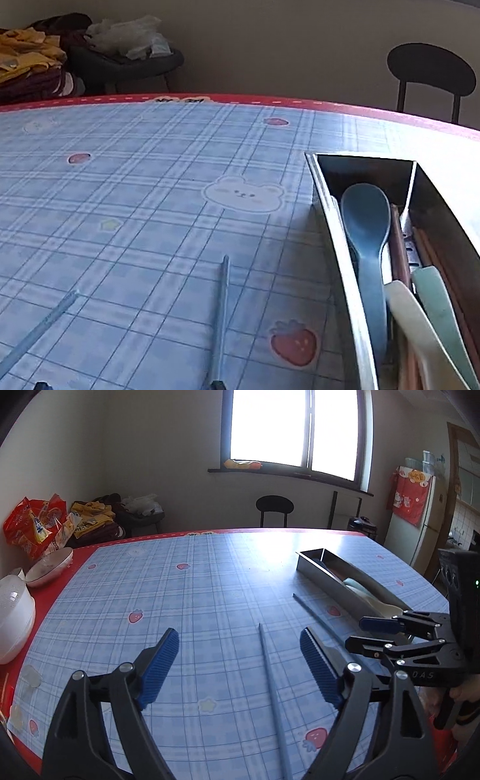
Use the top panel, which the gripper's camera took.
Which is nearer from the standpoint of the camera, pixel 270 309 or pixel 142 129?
pixel 270 309

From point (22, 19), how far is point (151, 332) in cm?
124.8

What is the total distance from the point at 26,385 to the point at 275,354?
13.0 centimetres

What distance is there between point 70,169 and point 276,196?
208 millimetres

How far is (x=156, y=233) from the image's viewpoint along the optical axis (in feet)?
0.92

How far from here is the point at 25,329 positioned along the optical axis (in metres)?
0.20

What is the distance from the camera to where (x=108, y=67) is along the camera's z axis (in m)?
0.99

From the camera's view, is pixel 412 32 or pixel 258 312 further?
pixel 412 32

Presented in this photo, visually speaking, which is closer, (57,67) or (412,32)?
(57,67)

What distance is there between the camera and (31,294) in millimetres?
224

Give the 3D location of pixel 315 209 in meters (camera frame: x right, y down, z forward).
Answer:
(0.058, 0.009, 0.307)

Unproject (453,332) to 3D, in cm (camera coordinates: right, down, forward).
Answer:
(10.7, 5.7, 16.7)

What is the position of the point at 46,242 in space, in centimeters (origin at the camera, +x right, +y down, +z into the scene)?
(-14.4, 3.2, 27.5)

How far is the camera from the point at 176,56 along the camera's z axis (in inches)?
43.61

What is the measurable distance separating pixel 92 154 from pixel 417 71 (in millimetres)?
904

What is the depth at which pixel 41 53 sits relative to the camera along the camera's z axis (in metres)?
0.92

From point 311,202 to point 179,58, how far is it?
934 millimetres

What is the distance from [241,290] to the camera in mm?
231

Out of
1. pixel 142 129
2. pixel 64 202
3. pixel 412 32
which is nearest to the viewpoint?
pixel 64 202

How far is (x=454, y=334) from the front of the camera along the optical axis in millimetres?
167

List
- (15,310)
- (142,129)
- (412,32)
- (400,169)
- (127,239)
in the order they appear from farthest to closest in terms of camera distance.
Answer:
(412,32) → (142,129) → (400,169) → (127,239) → (15,310)

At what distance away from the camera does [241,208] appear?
0.31 metres

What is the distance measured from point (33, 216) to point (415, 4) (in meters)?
1.18
